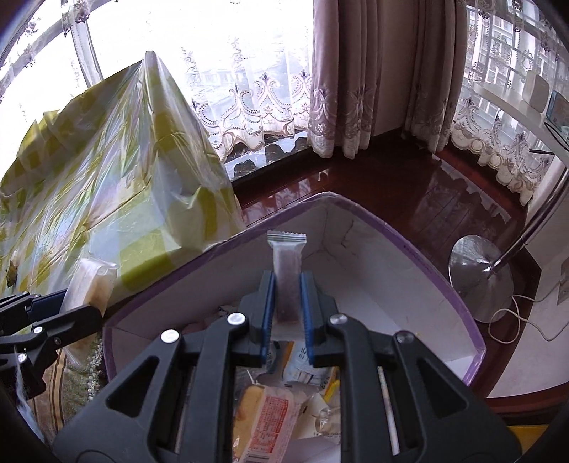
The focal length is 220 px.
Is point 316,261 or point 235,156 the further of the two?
point 235,156

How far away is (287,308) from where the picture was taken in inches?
4.44

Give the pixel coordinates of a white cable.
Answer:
(516, 319)

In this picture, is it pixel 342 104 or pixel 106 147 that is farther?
pixel 342 104

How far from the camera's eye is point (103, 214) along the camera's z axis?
0.705 feet

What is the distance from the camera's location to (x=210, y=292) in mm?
236

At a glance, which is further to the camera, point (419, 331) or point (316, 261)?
point (316, 261)

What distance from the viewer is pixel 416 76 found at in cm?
93.0

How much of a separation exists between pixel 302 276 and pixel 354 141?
1.03m

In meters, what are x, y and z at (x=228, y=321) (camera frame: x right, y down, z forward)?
(-0.023, 0.038, 0.077)

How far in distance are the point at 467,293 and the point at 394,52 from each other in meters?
1.19

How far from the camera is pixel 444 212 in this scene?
1.00 m

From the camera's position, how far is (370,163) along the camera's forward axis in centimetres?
125.8

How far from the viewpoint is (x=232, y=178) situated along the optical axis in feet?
3.42

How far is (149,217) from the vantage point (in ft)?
0.66

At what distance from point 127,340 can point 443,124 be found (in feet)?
5.06

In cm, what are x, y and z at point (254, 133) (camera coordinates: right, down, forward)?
(-16.3, -42.9, 98.8)

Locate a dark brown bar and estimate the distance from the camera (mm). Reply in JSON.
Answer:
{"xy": [287, 278], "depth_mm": 117}

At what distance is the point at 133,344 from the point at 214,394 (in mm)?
235
